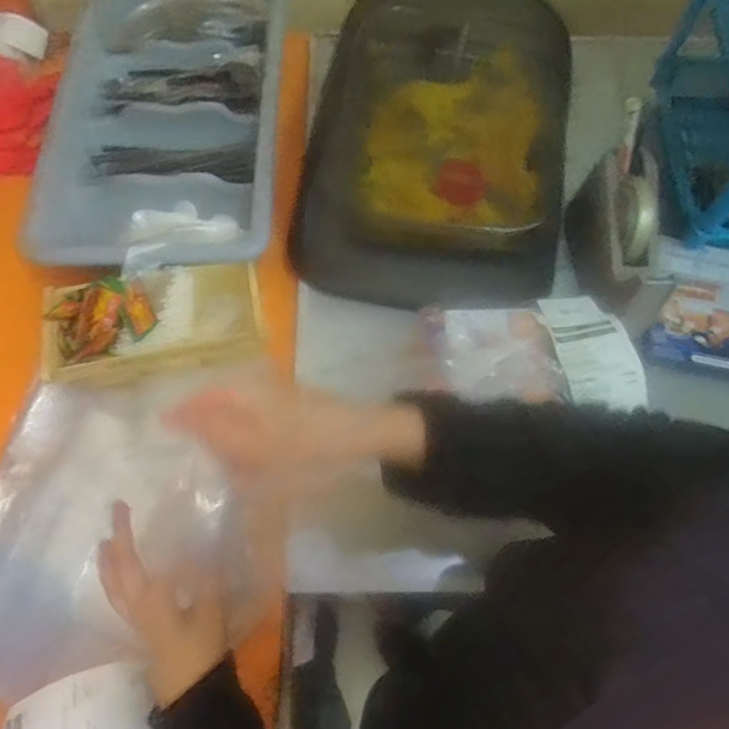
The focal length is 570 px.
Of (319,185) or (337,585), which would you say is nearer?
(337,585)

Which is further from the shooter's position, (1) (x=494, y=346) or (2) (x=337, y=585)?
(2) (x=337, y=585)

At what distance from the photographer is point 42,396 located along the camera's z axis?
2.150ft

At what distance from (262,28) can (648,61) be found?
0.528m

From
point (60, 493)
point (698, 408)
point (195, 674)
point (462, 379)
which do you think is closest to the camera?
point (195, 674)

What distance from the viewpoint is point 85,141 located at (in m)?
0.734

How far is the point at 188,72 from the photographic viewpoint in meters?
0.799

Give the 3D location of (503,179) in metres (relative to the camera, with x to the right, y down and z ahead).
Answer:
(0.176, -0.235, 0.717)

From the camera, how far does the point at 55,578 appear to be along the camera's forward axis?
56.5 cm

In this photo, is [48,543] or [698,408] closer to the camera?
[48,543]

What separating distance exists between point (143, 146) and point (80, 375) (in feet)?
1.181

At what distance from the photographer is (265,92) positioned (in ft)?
2.356

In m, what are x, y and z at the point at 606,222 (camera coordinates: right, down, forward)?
(0.269, -0.157, 0.623)

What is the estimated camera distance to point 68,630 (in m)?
0.553

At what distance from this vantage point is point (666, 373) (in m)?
0.658

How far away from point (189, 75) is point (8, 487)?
23.01 inches

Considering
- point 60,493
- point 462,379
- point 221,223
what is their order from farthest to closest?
point 221,223 → point 60,493 → point 462,379

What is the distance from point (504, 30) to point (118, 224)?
0.552 m

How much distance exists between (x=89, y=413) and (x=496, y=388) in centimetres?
43.4

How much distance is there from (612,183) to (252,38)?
51.7cm

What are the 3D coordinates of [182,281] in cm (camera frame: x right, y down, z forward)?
(-20.2, -9.2, 63.4)

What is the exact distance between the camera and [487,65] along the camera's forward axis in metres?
0.755

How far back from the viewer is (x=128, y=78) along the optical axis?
810 millimetres
